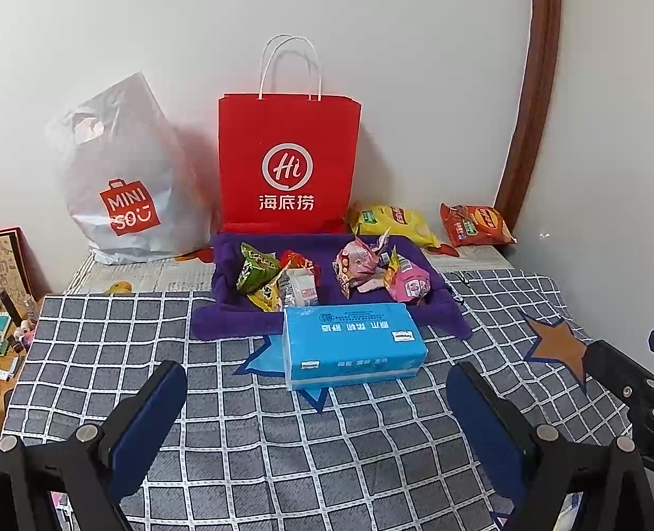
What is the depth value of the grey plastic shopping bag seen at column 127, row 182 in centimetres?
Roughly 42.4cm from the viewpoint.
The blue tissue pack seen at column 354, row 347 is how far from the camera in centimetres?
It's roughly 34.0cm from the lens.
I want to know how far the spot at pixel column 490, row 313 is from the camera. I need it in centimetres.
Close to 49.7cm.
what depth is the red paper bag seen at column 289, row 166 at
I need it in centimetres.
That's 52.5cm.
Say how far the purple cloth tray seen at column 227, row 318 is from the orange chip bag seen at column 478, row 225. I need it in centimetres.
That's roughly 60.1cm.
Report the depth value at the orange chip bag seen at column 478, row 225. I need it in centimetres.
The orange chip bag seen at column 478, row 225 sits about 70.7cm away.
